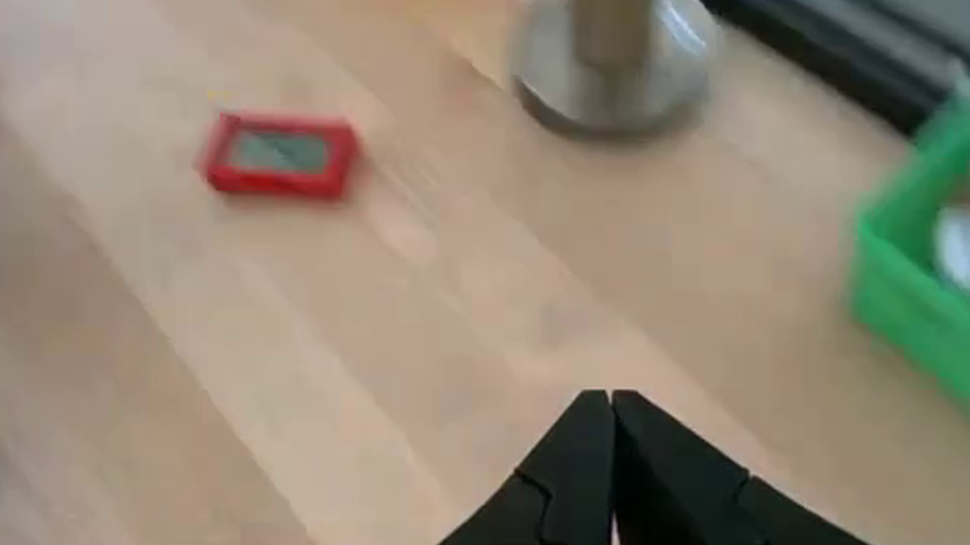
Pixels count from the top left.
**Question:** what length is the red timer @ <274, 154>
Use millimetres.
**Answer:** I'd guess 66mm.

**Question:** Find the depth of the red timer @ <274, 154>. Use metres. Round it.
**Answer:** Approximately 0.30m.

